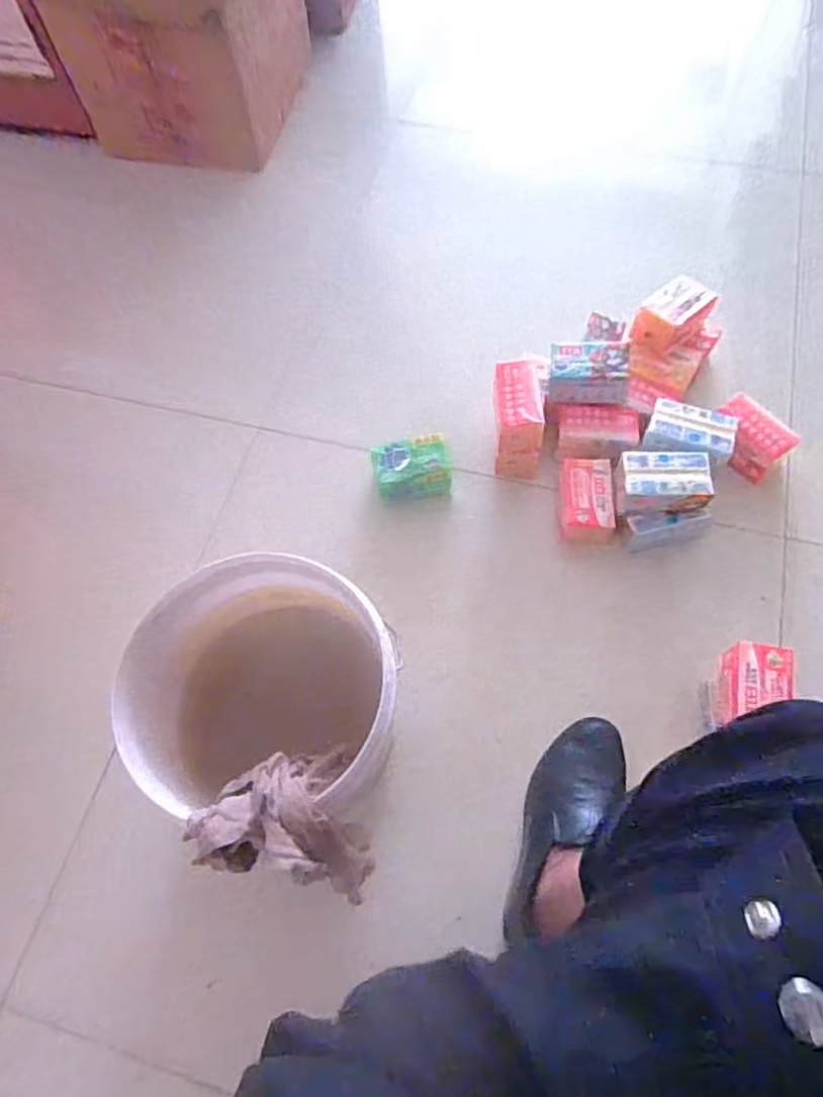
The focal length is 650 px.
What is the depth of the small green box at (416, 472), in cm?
95.5
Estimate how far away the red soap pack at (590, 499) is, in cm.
91.3
